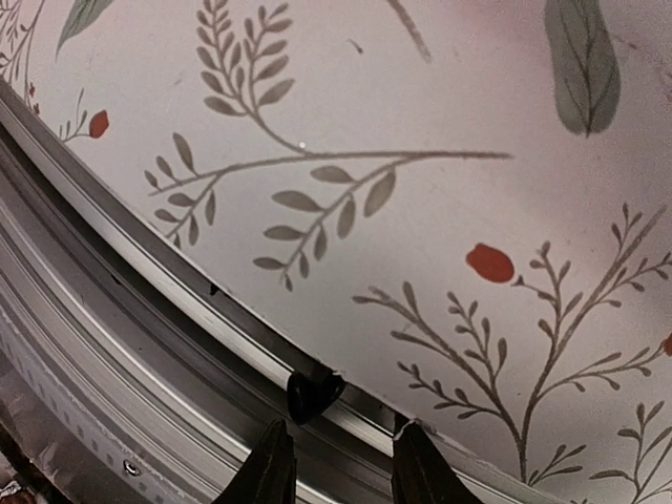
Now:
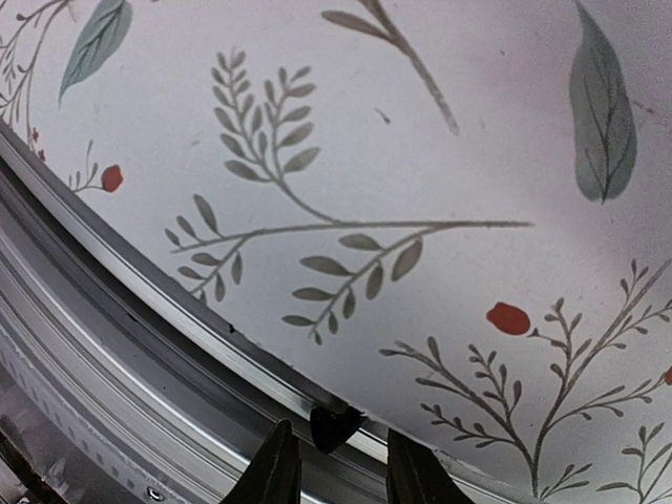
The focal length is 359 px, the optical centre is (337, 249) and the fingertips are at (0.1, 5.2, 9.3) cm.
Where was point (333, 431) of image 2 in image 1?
[310, 402]
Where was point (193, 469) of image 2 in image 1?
[169, 441]
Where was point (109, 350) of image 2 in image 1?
[89, 308]
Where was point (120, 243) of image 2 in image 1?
[101, 192]
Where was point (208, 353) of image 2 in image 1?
[189, 317]
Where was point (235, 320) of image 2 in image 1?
[207, 266]
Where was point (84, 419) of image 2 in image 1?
[64, 386]
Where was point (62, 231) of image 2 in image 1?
[51, 190]
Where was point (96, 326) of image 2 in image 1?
[78, 284]
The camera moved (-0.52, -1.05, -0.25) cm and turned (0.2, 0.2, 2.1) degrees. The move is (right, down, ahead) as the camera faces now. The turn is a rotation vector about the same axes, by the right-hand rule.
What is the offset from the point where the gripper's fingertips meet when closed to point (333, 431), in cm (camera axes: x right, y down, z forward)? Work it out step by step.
Same point in image 1: (310, 402)
Lens distortion: too large to triangulate
Estimated depth ≈ 9.6 cm
Right of the camera ≈ -0.1 cm
Down from the camera ≈ 5.3 cm
From the fingertips = (right, down, depth) - fingertips = (-0.1, 5.3, 9.6) - (0.1, 5.2, 9.3) = (-0.2, 0.1, 0.3) cm
If I closed now, would that point be between the fingertips? yes
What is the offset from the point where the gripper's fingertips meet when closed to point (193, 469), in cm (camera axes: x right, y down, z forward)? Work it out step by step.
Same point in image 1: (169, 441)
Lens distortion: too large to triangulate
Estimated depth ≈ 11.0 cm
Right of the camera ≈ -5.4 cm
Down from the camera ≈ 8.3 cm
From the fingertips = (right, down, depth) - fingertips = (-5.4, 8.3, 11.0) - (0.1, 5.2, 9.3) = (-5.5, 3.1, 1.7) cm
If I closed now, would that point be between the fingertips? no
